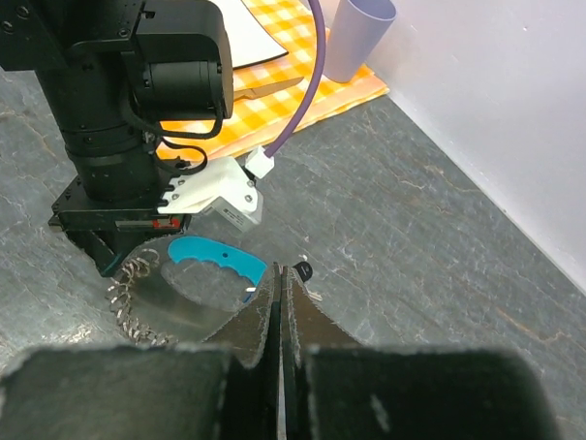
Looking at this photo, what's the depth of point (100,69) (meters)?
0.214
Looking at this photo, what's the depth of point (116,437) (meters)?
0.029
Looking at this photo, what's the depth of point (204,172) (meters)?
0.293
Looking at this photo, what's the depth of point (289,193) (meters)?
0.487
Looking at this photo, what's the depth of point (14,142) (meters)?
0.399
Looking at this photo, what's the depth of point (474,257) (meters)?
0.540
